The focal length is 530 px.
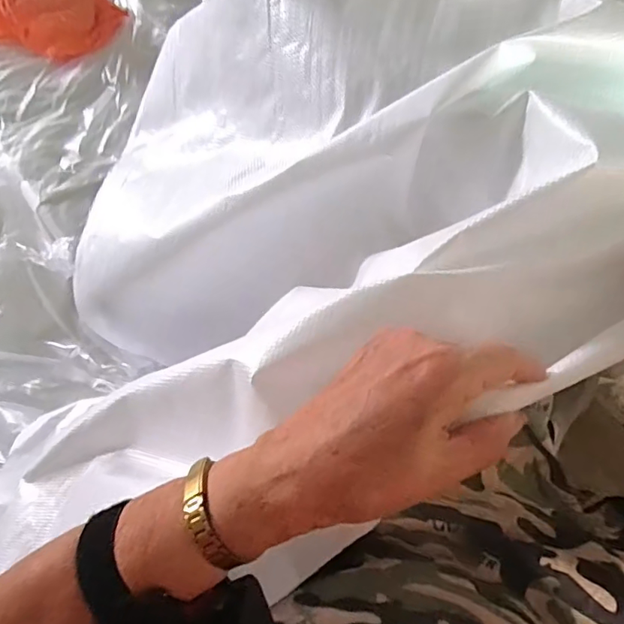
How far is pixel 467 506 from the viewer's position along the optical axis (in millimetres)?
427

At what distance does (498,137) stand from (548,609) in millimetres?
332

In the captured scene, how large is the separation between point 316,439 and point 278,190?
0.255 m

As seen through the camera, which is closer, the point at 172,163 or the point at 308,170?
the point at 308,170

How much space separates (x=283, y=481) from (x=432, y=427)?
0.215 ft

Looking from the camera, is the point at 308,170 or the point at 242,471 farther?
the point at 308,170

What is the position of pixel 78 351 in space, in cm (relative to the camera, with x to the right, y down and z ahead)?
(-44.5, 7.4, 100.1)

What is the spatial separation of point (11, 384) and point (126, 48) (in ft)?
2.184

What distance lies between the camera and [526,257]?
0.285m

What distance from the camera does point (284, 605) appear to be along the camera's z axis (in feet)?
1.116

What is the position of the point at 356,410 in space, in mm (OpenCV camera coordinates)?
(18, 41, 222)

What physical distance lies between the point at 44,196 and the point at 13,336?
58.5cm

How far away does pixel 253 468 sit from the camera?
0.231 m

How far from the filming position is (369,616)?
32.1 centimetres

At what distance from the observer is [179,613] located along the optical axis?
9.53 inches

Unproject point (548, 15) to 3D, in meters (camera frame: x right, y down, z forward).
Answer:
(0.157, -0.197, 0.354)

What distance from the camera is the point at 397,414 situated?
0.213 m

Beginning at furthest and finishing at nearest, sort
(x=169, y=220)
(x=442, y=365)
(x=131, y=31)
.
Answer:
(x=131, y=31) → (x=169, y=220) → (x=442, y=365)

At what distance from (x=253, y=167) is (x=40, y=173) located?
409 millimetres

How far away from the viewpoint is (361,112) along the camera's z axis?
15.45 inches

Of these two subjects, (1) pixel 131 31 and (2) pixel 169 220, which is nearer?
(2) pixel 169 220

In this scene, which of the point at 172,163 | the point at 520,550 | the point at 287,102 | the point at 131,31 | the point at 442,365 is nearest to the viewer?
the point at 442,365

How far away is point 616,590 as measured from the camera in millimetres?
374
